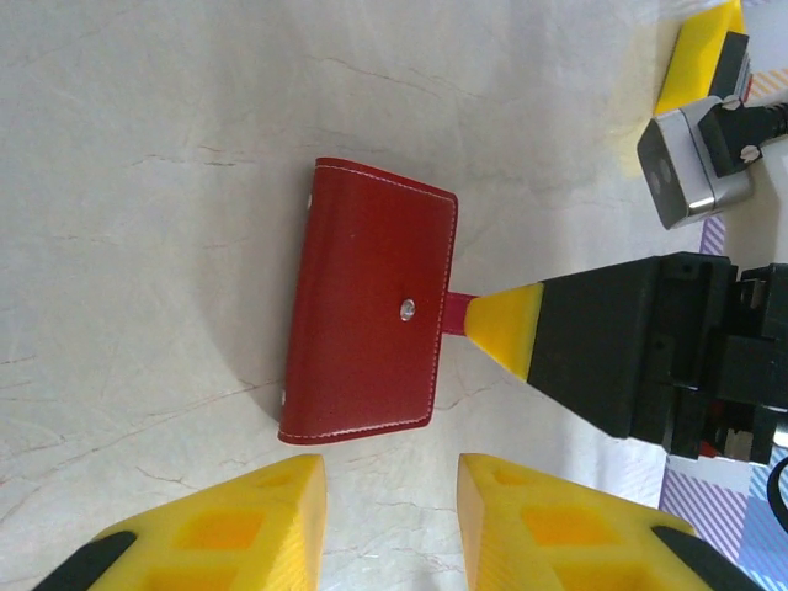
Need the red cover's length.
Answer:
10.4 cm
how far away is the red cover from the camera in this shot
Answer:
18.8 cm
